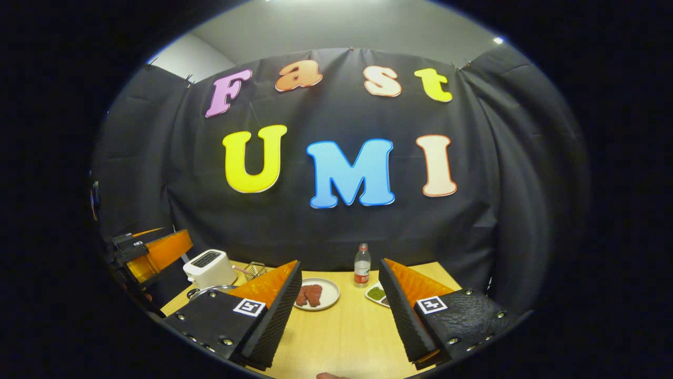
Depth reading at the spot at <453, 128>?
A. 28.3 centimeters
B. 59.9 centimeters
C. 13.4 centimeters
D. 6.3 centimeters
B
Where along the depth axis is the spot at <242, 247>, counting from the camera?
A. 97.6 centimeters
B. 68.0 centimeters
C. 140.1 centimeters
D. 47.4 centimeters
B
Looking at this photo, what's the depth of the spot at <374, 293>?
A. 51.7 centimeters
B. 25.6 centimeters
A
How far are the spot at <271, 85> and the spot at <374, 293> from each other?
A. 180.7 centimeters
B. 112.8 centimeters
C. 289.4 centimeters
B
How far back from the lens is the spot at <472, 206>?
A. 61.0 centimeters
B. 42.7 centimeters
A
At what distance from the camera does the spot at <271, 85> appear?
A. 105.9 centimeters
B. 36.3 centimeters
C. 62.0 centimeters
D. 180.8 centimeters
C
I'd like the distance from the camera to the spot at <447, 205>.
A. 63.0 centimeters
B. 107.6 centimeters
A
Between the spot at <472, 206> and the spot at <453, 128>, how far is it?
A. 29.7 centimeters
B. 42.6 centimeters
B
